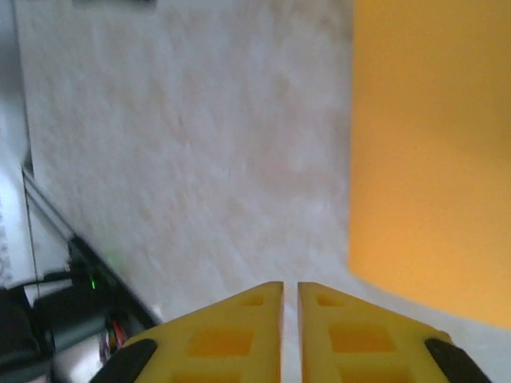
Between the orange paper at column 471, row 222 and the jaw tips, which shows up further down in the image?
the jaw tips
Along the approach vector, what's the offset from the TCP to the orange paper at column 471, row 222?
4.6 centimeters
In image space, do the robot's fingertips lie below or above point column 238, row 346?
above
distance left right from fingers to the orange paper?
right 6.8 centimeters
